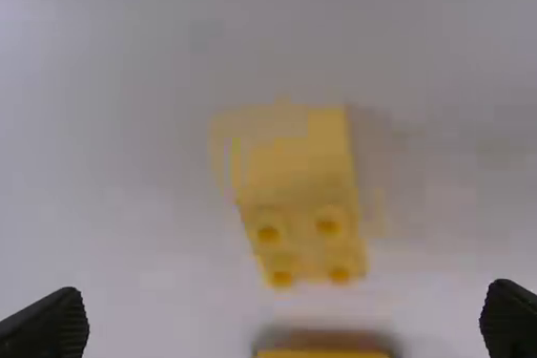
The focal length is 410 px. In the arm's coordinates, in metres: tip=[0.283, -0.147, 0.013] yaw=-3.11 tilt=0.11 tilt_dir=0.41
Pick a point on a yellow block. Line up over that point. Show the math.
Yellow block: pixel (300, 196)
Where the gripper would land: (293, 246)
Offset right in the picture ≈ 0.002 m
Offset up in the picture ≈ 0.016 m
Picture right, in the arm's axes = (cos(yaw), sin(yaw)) = (cos(-3.11), sin(-3.11)) = (-1.000, -0.032)
Picture up, in the arm's axes = (-sin(yaw), cos(yaw)) = (0.032, -1.000)
Move = offset right · picture right + offset up · picture up = 0.002 · (-1.000, -0.032) + 0.016 · (0.032, -1.000) = (-0.001, -0.016) m
Goal = tip + move = (0.283, -0.147) + (-0.001, -0.016) = (0.282, -0.163) m
Length of the move = √((-0.001)² + (-0.016)²) = 0.016 m
Lined up to begin with (within 0.02 m)? 0.016 < 0.02, so yes
